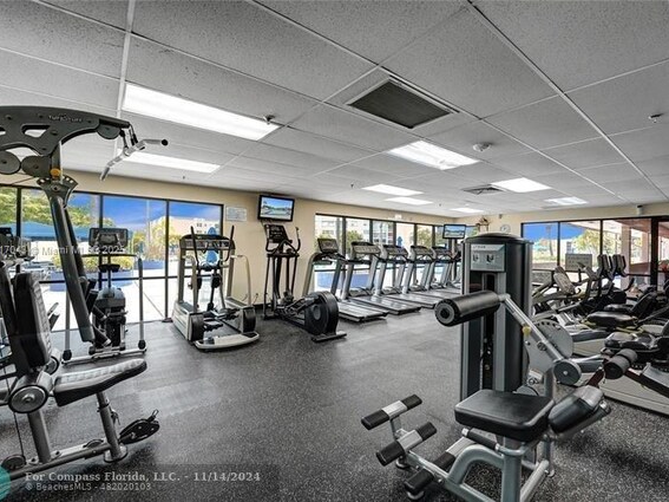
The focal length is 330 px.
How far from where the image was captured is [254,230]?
23.8 ft

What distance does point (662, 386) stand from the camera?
2064 mm

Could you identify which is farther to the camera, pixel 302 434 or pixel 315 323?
pixel 315 323

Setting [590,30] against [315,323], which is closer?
[590,30]

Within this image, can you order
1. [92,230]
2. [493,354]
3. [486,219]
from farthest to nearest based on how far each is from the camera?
[486,219]
[92,230]
[493,354]

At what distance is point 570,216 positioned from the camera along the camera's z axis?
8.66 metres

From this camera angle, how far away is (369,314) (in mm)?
6037

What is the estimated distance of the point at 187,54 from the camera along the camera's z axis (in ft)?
6.97

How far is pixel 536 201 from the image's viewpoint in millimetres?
7425

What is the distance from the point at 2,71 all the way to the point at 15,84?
200 millimetres

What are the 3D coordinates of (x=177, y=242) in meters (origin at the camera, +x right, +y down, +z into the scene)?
(-2.99, -0.16, 6.47)

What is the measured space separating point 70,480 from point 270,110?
2895 mm

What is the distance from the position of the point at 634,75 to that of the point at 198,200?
641 cm

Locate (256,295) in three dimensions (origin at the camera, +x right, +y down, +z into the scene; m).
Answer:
(-1.69, 0.98, 7.32)

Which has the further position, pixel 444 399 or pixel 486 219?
pixel 486 219

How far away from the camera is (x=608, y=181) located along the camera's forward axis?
5.17 meters

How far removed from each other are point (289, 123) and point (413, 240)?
8.35 meters

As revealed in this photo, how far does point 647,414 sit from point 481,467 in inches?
70.0

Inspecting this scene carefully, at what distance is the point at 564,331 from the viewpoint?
1.53 metres

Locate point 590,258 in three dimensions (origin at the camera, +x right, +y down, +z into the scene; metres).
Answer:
(4.55, 0.12, 5.62)

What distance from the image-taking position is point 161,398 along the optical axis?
9.87ft

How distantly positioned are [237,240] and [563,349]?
20.8 ft

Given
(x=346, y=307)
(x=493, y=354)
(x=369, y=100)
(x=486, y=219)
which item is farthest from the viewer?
(x=486, y=219)
